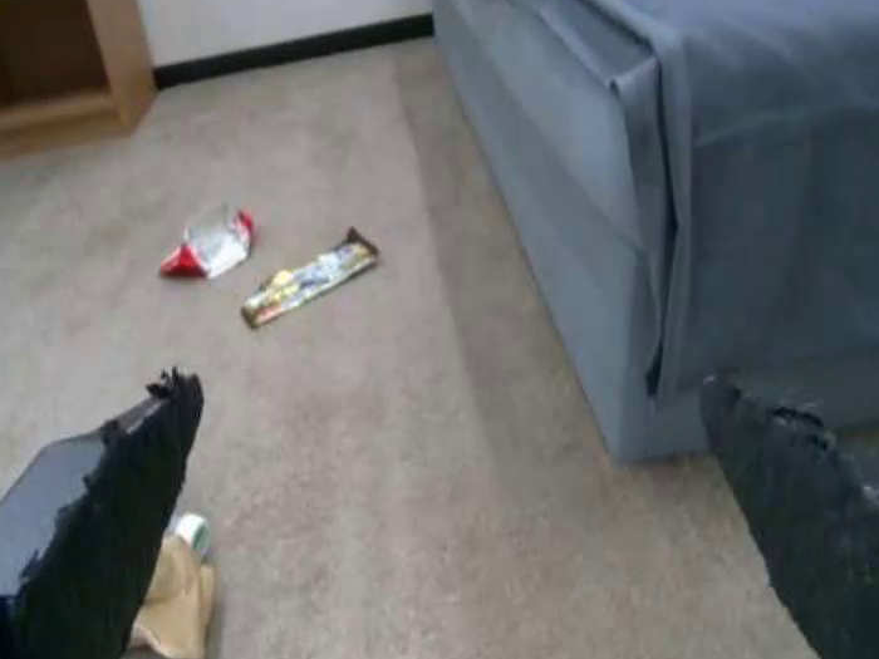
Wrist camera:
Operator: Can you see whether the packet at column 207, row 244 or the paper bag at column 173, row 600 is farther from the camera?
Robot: packet
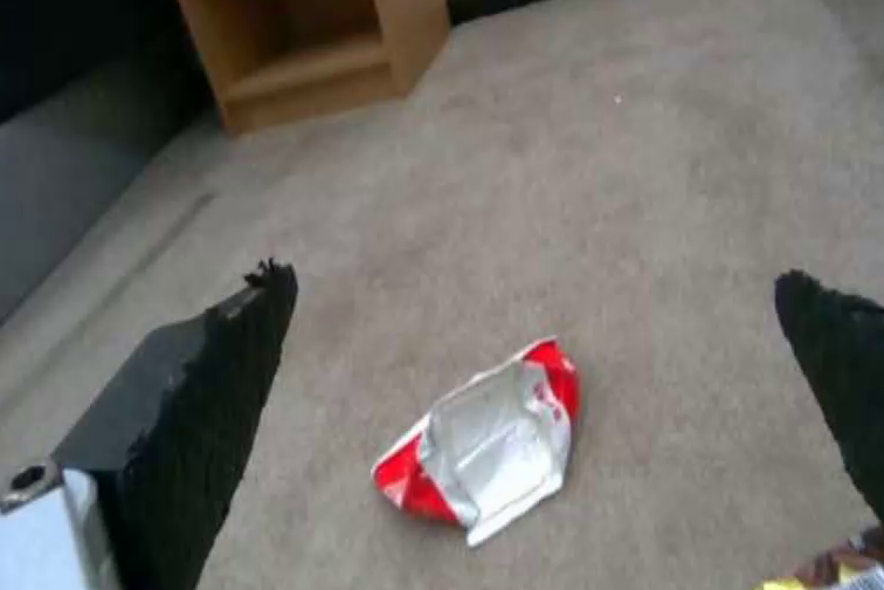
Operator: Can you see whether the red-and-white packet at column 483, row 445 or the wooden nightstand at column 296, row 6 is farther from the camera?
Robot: wooden nightstand
